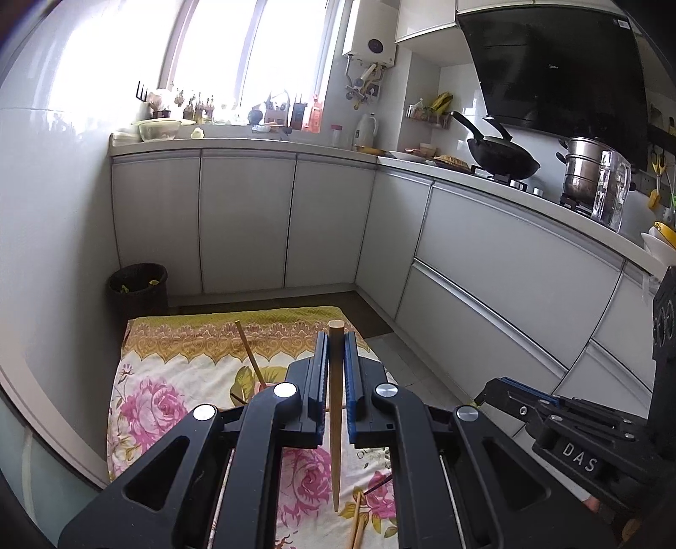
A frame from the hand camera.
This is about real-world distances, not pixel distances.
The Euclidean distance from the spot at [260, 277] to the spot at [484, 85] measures 148.3 cm.
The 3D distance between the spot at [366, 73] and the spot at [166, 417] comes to 190.2 cm.
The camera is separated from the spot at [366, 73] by 130.1 cm.
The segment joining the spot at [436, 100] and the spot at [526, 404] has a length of 170.0 cm.
